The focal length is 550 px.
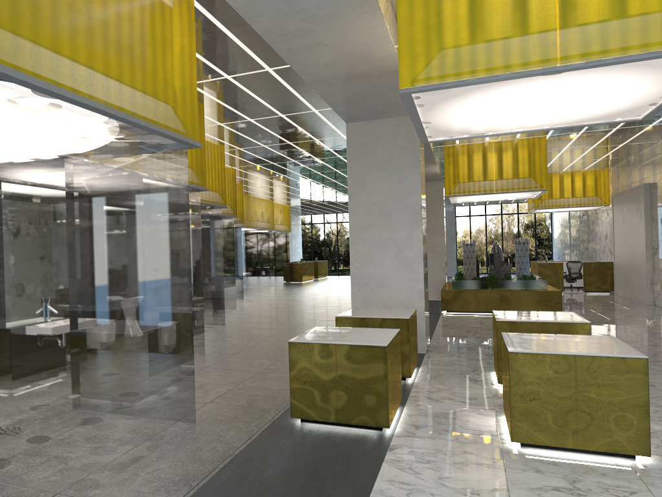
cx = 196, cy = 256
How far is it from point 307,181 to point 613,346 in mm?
22016

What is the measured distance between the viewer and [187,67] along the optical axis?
7474mm

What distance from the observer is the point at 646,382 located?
5805 mm

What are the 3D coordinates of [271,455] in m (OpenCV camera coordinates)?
(0.85, 2.31, 6.41)

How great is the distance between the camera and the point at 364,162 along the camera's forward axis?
508 inches

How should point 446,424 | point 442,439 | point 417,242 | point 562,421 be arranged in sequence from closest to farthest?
point 562,421 → point 442,439 → point 446,424 → point 417,242

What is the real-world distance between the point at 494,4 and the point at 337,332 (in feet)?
14.9

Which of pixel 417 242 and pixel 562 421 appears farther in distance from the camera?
pixel 417 242

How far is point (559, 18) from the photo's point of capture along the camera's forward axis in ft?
18.3

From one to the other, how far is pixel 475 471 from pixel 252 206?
28.6 m

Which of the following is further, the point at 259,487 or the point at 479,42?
the point at 479,42

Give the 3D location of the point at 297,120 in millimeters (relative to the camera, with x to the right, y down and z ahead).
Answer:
(2723, -3676, 14834)

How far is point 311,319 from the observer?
19.2 metres

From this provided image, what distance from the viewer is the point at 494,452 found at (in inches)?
249

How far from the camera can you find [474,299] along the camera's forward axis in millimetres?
19294

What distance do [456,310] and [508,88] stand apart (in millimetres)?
14880

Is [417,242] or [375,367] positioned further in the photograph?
[417,242]

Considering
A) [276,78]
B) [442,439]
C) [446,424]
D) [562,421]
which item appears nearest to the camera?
[562,421]

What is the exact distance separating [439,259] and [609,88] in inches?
769

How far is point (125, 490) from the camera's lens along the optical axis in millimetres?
5570

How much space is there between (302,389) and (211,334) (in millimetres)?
8772

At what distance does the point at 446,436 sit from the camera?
272 inches

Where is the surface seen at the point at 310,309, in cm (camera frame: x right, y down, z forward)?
(466, 214, 2266)
